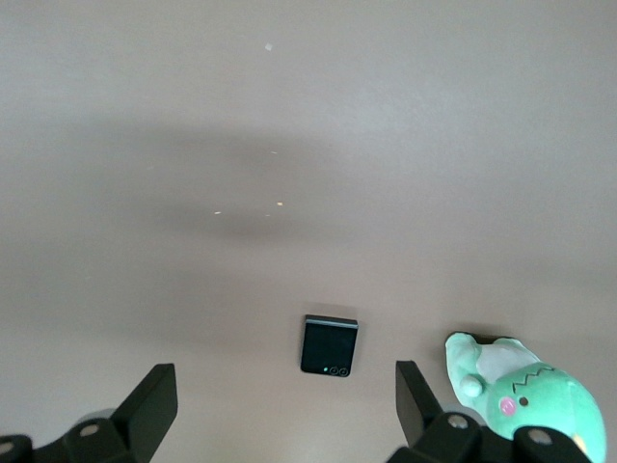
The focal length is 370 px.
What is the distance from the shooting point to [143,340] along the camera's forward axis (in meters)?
0.526

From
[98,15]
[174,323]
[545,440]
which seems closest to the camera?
[545,440]

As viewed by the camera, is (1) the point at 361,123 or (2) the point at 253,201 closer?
(1) the point at 361,123

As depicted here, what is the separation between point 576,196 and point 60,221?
65.3 centimetres

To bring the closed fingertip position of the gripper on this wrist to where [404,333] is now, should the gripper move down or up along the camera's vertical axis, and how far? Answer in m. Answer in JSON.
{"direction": "down", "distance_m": 0.077}

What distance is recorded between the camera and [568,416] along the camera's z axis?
1.111 ft

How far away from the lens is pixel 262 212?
1.546 feet

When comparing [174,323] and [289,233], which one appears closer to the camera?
[289,233]

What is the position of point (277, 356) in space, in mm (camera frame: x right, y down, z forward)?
(-48, 174, 526)

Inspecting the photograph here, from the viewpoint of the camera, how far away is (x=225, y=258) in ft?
1.607

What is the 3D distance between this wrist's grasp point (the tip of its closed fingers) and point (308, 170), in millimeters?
322

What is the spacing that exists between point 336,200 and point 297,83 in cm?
14.4

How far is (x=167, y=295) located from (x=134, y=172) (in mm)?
169

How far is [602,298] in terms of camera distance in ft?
1.594

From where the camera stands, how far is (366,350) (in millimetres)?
519

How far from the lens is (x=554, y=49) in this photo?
41.0 centimetres

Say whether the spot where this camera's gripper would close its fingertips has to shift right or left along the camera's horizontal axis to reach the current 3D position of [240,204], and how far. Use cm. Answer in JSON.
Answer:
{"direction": "left", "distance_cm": 7.8}

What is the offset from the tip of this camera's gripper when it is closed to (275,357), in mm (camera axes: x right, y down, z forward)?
(-40, 116, 363)

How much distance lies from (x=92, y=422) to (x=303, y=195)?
1.233 feet

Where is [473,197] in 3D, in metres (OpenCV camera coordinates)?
(0.200, -0.044, 0.456)

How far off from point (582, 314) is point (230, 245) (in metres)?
0.475

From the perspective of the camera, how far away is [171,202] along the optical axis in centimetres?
47.2

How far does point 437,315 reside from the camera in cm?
50.1

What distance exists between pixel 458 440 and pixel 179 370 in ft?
1.697

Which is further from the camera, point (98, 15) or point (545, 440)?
point (98, 15)

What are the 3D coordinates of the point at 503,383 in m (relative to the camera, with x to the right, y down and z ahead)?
(0.201, 0.157, 0.386)

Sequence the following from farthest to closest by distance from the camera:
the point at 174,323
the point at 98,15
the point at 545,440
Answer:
the point at 174,323 → the point at 98,15 → the point at 545,440
